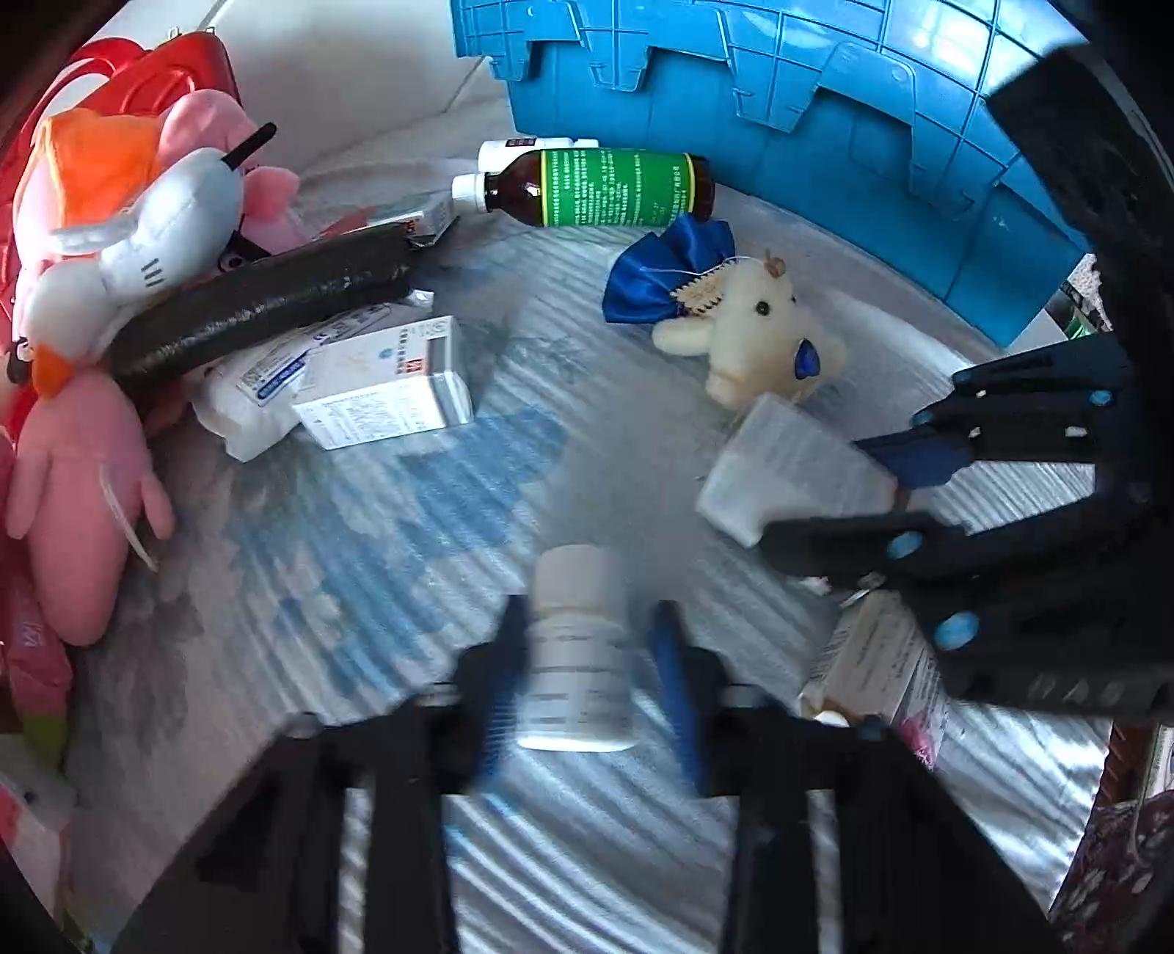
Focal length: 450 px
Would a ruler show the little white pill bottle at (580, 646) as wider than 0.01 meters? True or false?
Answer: True.
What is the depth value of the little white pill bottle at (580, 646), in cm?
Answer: 10 centimeters.
